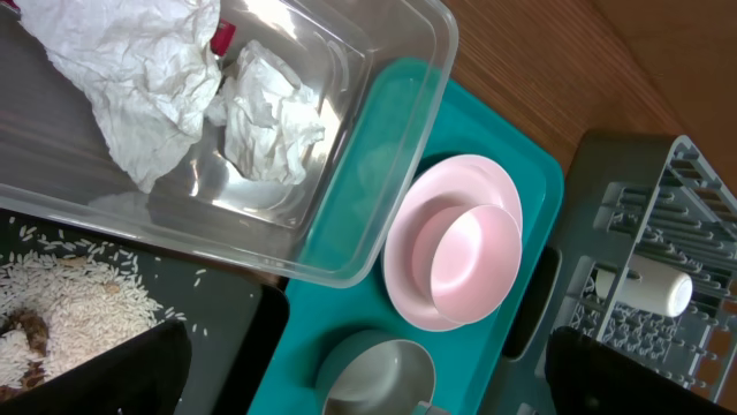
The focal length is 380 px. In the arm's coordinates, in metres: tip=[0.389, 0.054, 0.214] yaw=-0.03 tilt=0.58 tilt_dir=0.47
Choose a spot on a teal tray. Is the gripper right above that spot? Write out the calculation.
Teal tray: at (331, 312)
Spot straight below the gripper: (223, 203)
Error right in the image ≈ 0.087 m
Error up in the image ≈ -0.109 m
Image right, in the arm's axes = (cos(yaw), sin(yaw)) = (cos(-0.03), sin(-0.03)) = (1.000, -0.030)
Image up, in the arm's axes = (-sin(yaw), cos(yaw)) = (0.030, 1.000)
Move = error right × image right + error up × image up = 0.087 × (1.000, -0.030) + (-0.109) × (0.030, 1.000) = (0.084, -0.112) m
New position = tip + move = (0.389, 0.054) + (0.084, -0.112) = (0.473, -0.058) m
Length of the move = √(0.084² + (-0.112)²) = 0.140 m
Lined up (within 0.02 m)? 0.140 ≥ 0.02, so no
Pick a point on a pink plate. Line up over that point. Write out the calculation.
Pink plate: at (464, 182)
Spot straight below the gripper: (223, 203)
Error right in the image ≈ 0.237 m
Error up in the image ≈ 0.005 m
Image right, in the arm's axes = (cos(yaw), sin(yaw)) = (cos(-0.03), sin(-0.03)) = (1.000, -0.030)
Image up, in the arm's axes = (-sin(yaw), cos(yaw)) = (0.030, 1.000)
Move = error right × image right + error up × image up = 0.237 × (1.000, -0.030) + 0.005 × (0.030, 1.000) = (0.237, -0.002) m
New position = tip + move = (0.389, 0.054) + (0.237, -0.002) = (0.626, 0.052) m
Length of the move = √(0.237² + (-0.002)²) = 0.237 m
Lined up to begin with (within 0.02 m)? 0.237 ≥ 0.02, so no
